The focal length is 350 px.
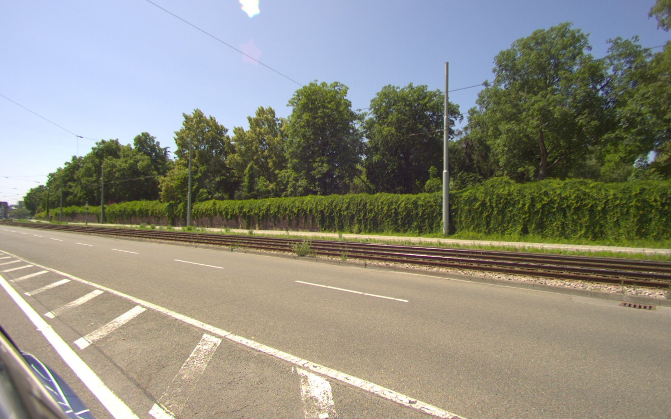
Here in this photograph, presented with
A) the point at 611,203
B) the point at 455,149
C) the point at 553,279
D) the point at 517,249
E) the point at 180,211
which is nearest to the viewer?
the point at 553,279

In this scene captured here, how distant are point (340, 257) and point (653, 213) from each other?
1404cm

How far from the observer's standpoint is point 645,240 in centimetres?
1531

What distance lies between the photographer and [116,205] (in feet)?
199

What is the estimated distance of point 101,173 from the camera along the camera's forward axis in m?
70.1

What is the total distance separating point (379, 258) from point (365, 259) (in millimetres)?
584

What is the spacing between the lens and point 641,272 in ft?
32.3

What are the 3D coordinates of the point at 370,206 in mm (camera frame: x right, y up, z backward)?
(2872, 94, -24923)

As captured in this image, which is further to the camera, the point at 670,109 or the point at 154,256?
the point at 670,109

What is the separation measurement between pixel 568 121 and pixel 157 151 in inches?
2883

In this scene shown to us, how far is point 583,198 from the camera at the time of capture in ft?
55.3

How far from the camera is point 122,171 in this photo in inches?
2424

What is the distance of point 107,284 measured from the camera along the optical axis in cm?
746

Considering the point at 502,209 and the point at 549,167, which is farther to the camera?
the point at 549,167

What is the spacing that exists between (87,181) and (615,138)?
80.2 m

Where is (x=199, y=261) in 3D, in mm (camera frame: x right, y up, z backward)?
(-4443, -1748, -11861)

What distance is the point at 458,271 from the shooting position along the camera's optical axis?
9327 millimetres

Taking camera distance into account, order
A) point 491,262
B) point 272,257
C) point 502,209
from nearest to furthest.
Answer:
point 491,262, point 272,257, point 502,209

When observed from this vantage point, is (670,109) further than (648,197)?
Yes

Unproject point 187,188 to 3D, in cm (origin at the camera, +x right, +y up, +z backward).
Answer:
(-1753, 238, -4275)

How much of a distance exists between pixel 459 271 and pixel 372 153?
2330 centimetres

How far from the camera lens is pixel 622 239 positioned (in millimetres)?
15840

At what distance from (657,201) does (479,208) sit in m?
7.50
